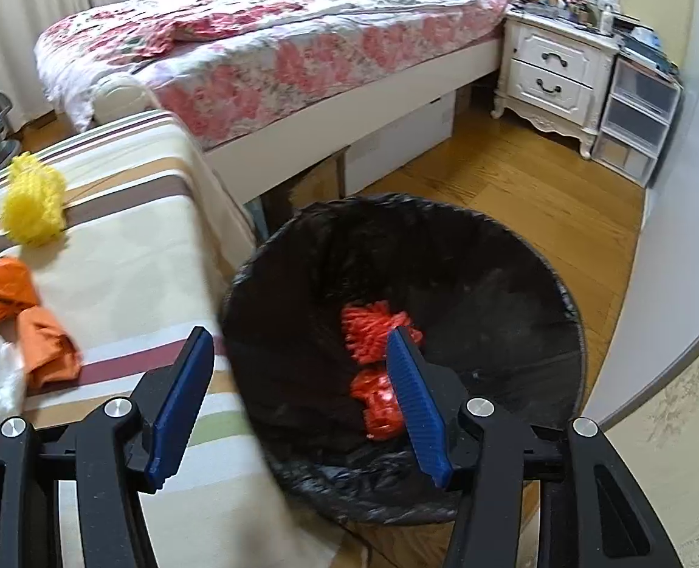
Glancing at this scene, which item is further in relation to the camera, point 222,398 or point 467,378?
point 467,378

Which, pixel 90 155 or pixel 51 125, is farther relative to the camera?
pixel 51 125

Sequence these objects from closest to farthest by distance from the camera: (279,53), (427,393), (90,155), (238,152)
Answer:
1. (427,393)
2. (90,155)
3. (279,53)
4. (238,152)

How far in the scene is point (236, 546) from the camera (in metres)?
0.111

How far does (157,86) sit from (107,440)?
2.117ft

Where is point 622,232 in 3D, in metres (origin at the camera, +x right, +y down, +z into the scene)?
(1.024, -0.151, 1.111)

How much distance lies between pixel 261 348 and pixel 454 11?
1.273 meters

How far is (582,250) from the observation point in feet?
3.479

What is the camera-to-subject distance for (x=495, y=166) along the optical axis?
1.346m

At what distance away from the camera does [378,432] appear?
312mm

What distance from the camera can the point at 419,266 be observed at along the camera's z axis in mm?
365

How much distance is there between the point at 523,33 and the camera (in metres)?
1.227

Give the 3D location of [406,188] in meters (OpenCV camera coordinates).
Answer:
(0.202, -0.325, 1.253)

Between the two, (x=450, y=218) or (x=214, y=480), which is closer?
(x=214, y=480)

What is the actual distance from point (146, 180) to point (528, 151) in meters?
1.586

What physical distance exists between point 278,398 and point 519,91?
1.711m

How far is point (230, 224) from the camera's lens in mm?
397

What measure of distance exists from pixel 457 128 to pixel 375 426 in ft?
5.048

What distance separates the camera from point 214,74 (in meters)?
0.577

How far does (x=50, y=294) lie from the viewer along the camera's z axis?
0.573 feet

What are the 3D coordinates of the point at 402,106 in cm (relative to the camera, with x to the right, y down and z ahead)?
(17.8, -55.0, 107.7)

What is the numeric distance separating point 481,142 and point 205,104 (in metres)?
1.232

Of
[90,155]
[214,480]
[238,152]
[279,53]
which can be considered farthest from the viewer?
[238,152]
